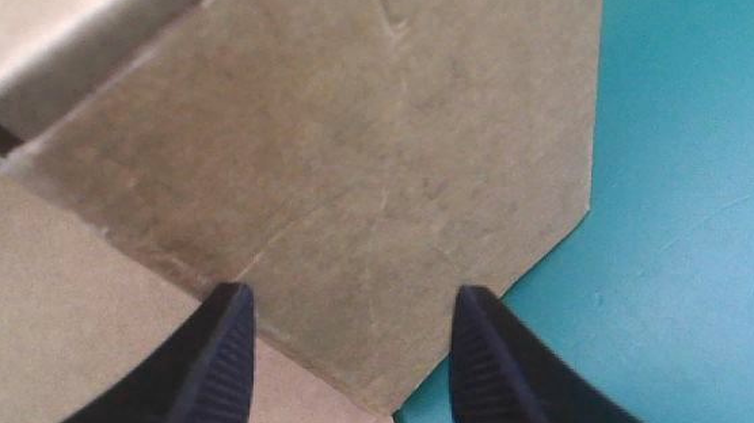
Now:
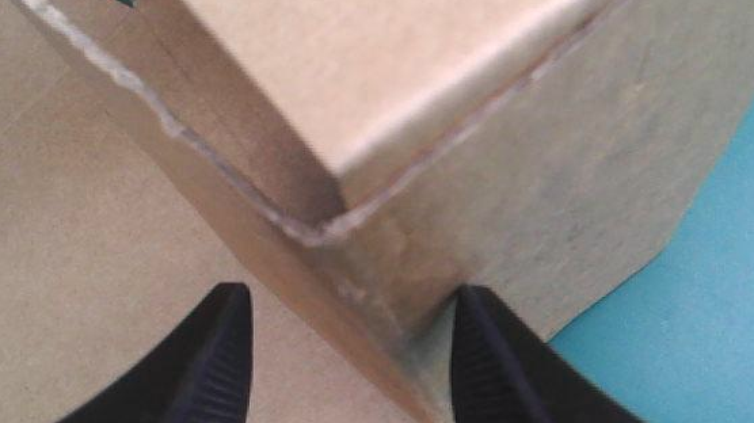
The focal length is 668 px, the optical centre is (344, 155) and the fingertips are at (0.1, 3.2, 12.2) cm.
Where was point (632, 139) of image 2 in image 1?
[436, 84]
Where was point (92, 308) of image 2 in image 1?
[52, 337]
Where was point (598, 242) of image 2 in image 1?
[478, 202]
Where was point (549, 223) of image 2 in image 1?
[376, 174]
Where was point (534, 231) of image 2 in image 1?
[358, 182]
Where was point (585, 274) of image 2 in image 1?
[485, 240]
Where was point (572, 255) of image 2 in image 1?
[448, 216]
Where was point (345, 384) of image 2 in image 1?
[292, 384]
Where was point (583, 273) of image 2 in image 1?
[482, 238]
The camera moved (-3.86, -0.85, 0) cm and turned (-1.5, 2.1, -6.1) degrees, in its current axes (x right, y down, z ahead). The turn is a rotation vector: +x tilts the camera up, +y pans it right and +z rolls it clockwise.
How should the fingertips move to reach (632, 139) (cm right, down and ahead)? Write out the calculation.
In image 1: (436, 84)
Lens distortion: small
Corrected for the turn = (436, 84) rotated by (1.5, -2.1, 6.1) degrees = (419, 76)
Disparity in x = 419 − 632 = -213 px
Pixels from centre = 419 − 344 = 75 px
Depth = (focal length × move right − pixels from centre × move ahead) / disparity = (668 × (-3.86) − 75 × 0) / (-213) = (-2578.48 − 0) / (-213) = -2578.48 / (-213) = 12.1 cm
Right of the camera = (x − centre x) × depth / focal length = (632 − 344) × 12.1 / 668 = 5.2 cm
Down from the camera = (y − centre y) × depth / focal length = (139 − 155) × 12.1 / 668 = -0.3 cm
From the fingertips = (right, down, depth) − fingertips = (5.2, -0.3, 12.1) − (0.1, 3.2, 12.2) = (5.1, -3.5, -0.1) cm
Is that point where the fingertips would close? no
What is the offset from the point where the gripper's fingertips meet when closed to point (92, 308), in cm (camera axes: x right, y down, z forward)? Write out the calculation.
In image 1: (52, 337)
Lens distortion: small
Corrected for the turn = (52, 337) rotated by (1.5, -2.1, 6.1) degrees = (7, 288)
Disparity in x = 7 − 92 = -85 px
Pixels from centre = 7 − 344 = -337 px
Depth = (focal length × move right − pixels from centre × move ahead) / disparity = (668 × (-3.86) − (-337) × 0) / (-85) = (-2578.48 − 0) / (-85) = -2578.48 / (-85) = 30.3 cm
Right of the camera ≈ -11.3 cm
Down from the camera ≈ 6.9 cm
From the fingertips = (right, down, depth) − fingertips = (-11.3, 6.9, 30.3) − (0.1, 3.2, 12.2) = (-11.4, 3.7, 18.1) cm
Is that point where the fingertips would close? no
